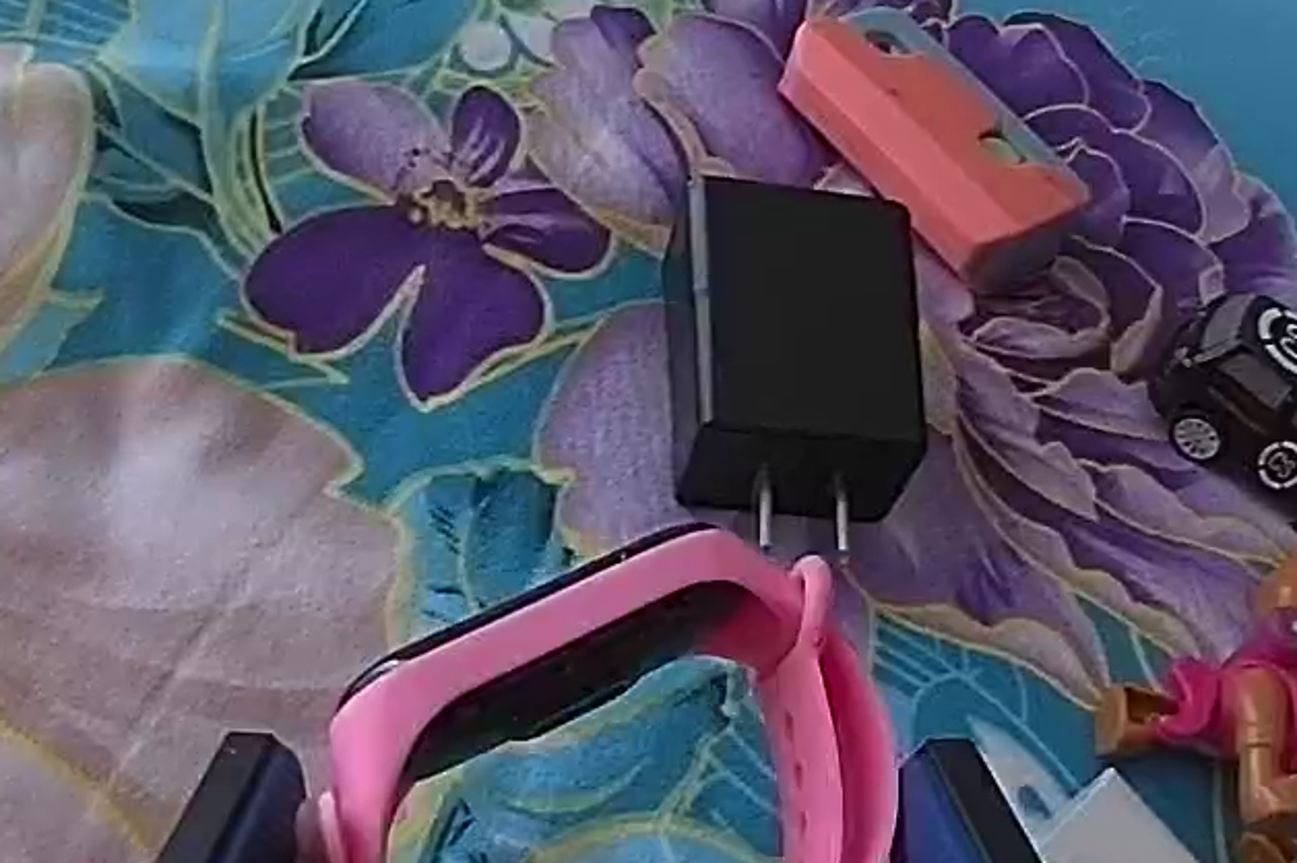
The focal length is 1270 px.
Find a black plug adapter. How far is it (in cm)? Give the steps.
Pixel: (785, 288)
Edges: (787, 186), (804, 516)
Size in the image = sqrt((804 - 787)**2 + (516 - 186)**2) = 330 px
True size ~ 5.7 cm
Depth = focal length * true size / size in the image = 1270 * 5.7 / 330 = 21.9 cm
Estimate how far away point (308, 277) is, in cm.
22.3
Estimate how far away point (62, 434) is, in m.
0.196
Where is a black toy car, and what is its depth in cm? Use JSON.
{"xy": [1267, 399], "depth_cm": 21.9}
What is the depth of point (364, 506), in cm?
19.9
